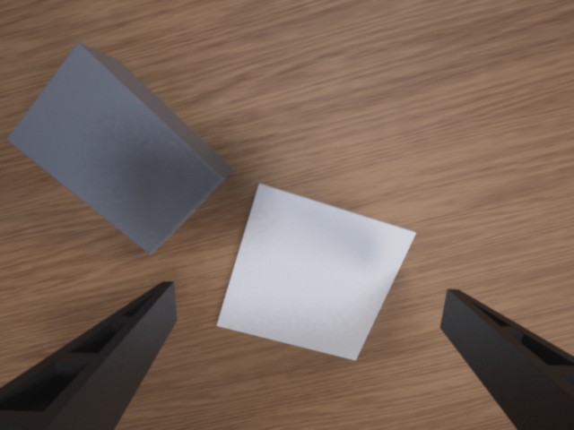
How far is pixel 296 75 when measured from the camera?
0.117 meters

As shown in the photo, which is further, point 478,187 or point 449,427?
point 449,427

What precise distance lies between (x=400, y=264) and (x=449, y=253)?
0.085 feet

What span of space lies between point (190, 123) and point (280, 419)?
0.173 m

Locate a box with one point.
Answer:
(118,148)

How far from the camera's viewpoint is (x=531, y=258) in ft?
0.470

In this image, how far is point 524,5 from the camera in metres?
0.112

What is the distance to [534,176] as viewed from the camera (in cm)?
13.1

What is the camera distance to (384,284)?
142 millimetres

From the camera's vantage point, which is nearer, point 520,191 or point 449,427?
point 520,191

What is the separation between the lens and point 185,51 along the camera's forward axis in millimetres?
113

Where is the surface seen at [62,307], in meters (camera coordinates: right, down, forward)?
(-0.114, 0.047, 0.144)

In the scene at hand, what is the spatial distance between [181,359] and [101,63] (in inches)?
5.64

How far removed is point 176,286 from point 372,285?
9.9 cm

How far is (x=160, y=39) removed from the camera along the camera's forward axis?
0.367ft

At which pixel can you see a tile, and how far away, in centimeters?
(311, 273), 13.9 centimeters

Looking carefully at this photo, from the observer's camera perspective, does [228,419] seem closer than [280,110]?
No

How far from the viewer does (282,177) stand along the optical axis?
128 millimetres

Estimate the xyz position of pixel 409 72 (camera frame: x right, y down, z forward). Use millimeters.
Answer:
(51, -59, 117)
